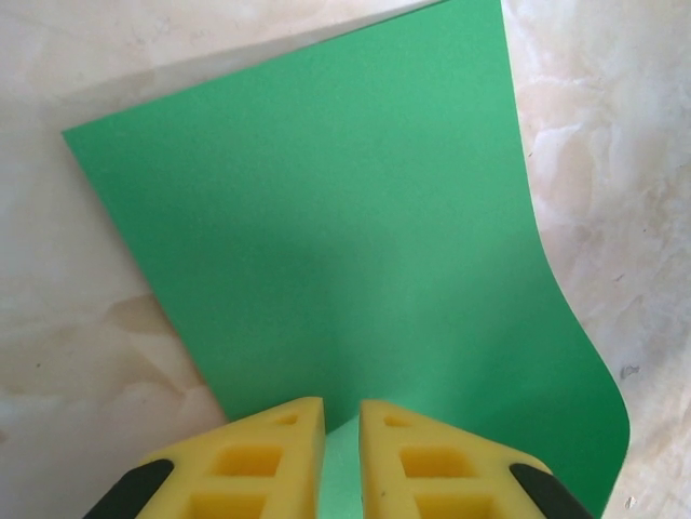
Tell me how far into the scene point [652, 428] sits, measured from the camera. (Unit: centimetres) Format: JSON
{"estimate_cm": 18.9}
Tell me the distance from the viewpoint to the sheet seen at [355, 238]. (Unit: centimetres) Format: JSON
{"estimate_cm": 9.1}
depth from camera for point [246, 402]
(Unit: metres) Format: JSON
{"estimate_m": 0.085}
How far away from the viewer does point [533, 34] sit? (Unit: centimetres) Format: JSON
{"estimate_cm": 10.9}
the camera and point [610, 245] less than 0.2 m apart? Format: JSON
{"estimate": true}
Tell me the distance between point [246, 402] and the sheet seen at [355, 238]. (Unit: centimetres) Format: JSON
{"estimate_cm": 4.0}
